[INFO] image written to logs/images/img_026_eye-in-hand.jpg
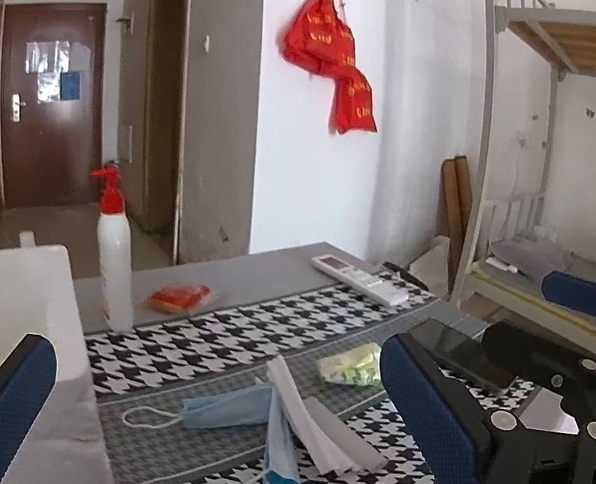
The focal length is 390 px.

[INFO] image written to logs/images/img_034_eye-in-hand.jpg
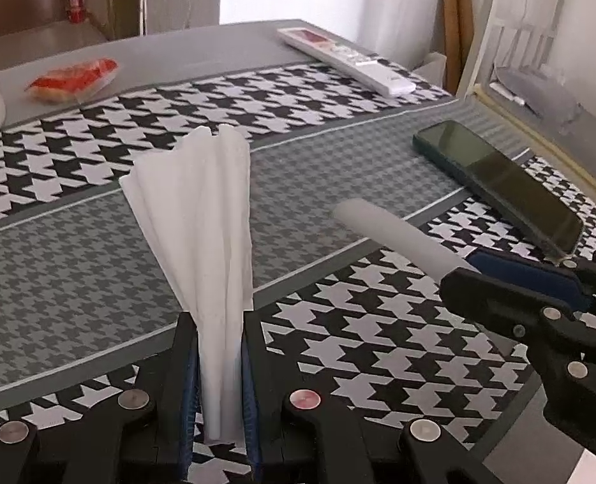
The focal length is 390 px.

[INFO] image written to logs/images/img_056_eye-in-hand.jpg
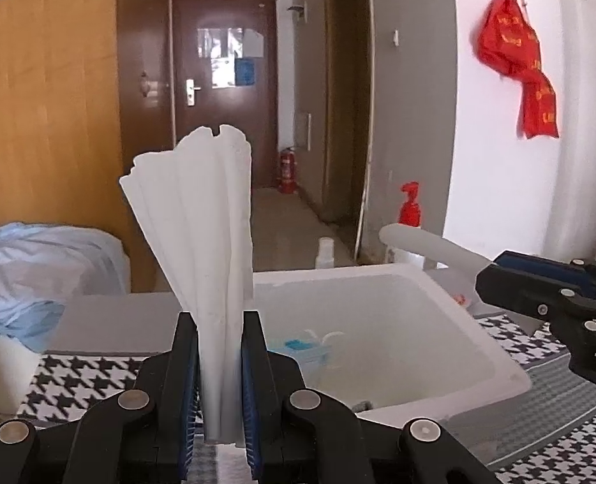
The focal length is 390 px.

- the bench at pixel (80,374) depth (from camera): 0.38 m.
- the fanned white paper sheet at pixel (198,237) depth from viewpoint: 0.12 m.
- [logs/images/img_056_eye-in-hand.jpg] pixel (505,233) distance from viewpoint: 1.66 m.
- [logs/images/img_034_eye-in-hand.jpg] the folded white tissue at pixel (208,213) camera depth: 0.13 m.
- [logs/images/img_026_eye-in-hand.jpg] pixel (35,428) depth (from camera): 0.14 m.
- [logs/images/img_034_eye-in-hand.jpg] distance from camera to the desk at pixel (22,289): 0.16 m.
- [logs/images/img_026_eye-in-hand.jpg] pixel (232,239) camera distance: 1.75 m.
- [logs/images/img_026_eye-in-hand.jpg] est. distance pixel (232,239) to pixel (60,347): 1.60 m.
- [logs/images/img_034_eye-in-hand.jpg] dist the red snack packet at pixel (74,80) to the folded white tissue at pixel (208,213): 0.25 m.
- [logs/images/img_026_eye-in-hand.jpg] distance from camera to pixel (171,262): 2.42 m.
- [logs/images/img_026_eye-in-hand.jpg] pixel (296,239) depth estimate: 1.76 m.
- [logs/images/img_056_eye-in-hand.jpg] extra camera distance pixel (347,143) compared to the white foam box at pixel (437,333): 2.57 m.
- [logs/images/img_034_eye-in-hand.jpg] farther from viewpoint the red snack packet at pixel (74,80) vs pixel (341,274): The red snack packet at pixel (74,80).
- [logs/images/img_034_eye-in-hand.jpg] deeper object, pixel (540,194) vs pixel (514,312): Pixel (540,194).
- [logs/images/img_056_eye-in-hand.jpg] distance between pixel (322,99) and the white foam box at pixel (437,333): 2.89 m.
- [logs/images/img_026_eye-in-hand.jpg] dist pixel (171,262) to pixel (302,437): 2.28 m.
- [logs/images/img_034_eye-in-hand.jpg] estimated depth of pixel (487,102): 1.23 m.
